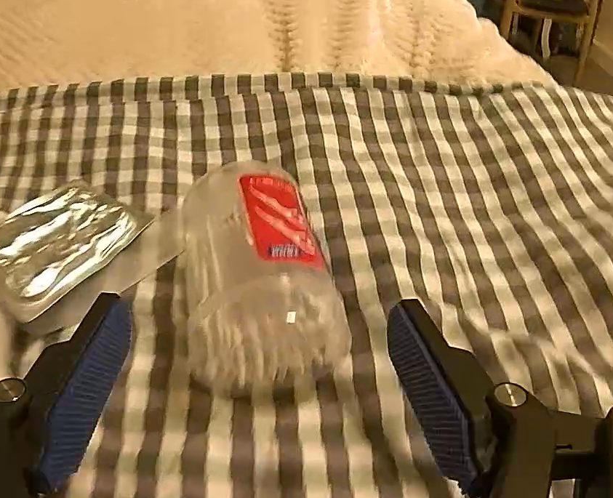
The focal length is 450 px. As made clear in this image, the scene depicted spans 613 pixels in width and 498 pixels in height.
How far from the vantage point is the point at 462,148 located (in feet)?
0.881

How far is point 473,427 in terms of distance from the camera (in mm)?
75

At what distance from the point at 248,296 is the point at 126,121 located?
0.579 feet

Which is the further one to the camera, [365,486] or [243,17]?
[243,17]

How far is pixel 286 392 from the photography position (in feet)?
0.585

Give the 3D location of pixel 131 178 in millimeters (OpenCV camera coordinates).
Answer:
(-103, -40, 248)

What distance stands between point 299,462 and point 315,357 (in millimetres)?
42

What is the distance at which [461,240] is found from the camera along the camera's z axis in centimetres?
22.9

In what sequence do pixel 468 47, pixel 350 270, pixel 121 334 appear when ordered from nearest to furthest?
pixel 121 334 → pixel 350 270 → pixel 468 47

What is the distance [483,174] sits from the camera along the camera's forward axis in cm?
25.9

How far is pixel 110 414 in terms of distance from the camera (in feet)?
0.540

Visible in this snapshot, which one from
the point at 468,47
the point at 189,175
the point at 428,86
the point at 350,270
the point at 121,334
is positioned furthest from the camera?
the point at 468,47

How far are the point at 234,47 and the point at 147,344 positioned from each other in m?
0.251

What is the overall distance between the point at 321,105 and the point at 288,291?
0.159 metres

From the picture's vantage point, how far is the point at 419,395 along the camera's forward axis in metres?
0.099

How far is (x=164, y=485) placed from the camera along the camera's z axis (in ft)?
0.475

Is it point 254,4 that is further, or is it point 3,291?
point 254,4

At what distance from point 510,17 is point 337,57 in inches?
55.28

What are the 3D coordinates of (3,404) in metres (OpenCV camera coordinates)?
(-0.056, 0.032, 0.068)

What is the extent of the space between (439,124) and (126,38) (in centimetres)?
25.9

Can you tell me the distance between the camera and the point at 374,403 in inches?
6.70

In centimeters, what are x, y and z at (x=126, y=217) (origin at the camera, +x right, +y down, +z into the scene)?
(-9.5, -1.5, 22.3)

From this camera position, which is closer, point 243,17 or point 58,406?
point 58,406
